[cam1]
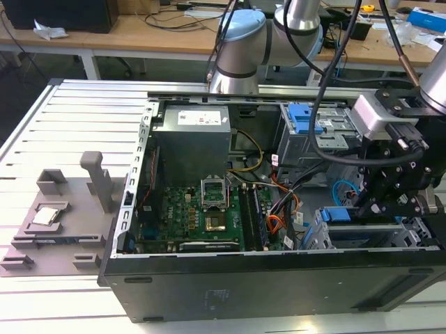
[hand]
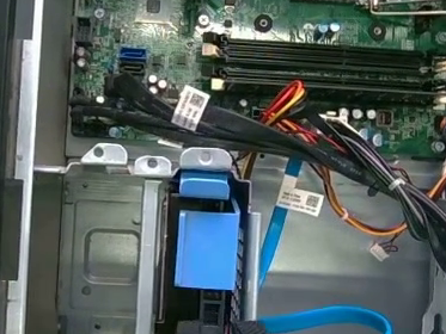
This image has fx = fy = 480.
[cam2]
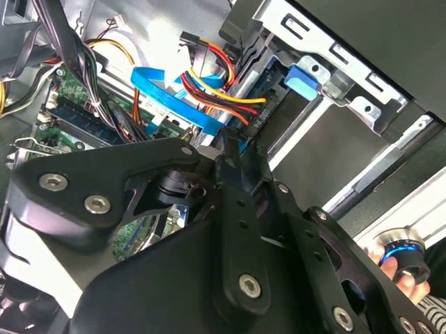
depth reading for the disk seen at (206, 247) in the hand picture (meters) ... 0.16
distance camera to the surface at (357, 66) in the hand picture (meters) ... 0.30
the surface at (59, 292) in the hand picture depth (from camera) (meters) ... 0.31
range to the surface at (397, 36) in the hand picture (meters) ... 0.32
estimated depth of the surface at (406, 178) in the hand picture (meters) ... 0.28
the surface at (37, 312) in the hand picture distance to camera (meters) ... 0.25
